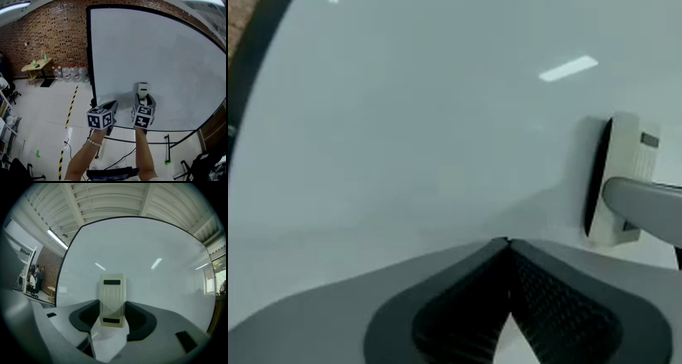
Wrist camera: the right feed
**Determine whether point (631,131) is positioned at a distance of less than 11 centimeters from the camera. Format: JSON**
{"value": false}

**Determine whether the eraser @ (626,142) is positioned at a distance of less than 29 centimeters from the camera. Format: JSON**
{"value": true}

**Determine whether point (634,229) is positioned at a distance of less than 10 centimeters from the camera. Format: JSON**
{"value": false}

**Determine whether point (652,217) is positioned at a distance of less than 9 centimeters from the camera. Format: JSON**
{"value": false}

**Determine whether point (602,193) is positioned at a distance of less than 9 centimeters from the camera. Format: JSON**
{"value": false}

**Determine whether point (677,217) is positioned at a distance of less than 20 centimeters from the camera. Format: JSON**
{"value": true}

